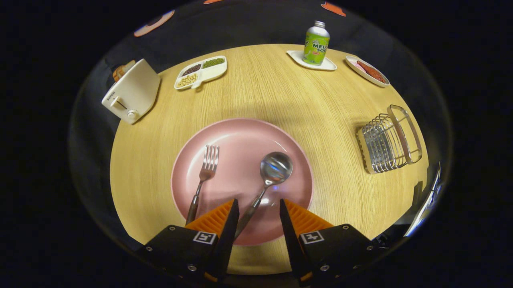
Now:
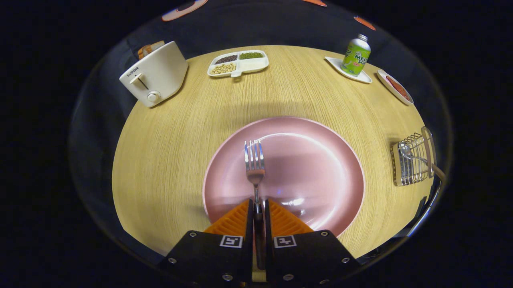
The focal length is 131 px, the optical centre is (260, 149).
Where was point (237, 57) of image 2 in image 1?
[201, 66]
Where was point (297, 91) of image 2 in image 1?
[250, 91]
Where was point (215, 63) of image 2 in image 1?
[182, 75]
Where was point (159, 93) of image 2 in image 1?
[137, 111]
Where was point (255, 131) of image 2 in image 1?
[209, 135]
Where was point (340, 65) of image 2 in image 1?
[301, 57]
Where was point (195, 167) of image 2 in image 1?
[169, 170]
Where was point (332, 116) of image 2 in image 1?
[284, 110]
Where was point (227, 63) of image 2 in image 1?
[191, 73]
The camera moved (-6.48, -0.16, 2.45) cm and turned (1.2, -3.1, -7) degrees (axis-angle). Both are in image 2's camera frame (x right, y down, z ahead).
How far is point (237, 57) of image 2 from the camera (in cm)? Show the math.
Match in image 1: (201, 66)
Lens distortion: too large to triangulate
Depth by eye ≈ 28.3 cm
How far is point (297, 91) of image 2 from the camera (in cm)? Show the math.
Match in image 1: (250, 91)
Lens distortion: too large to triangulate
Depth by eye ≈ 23.4 cm
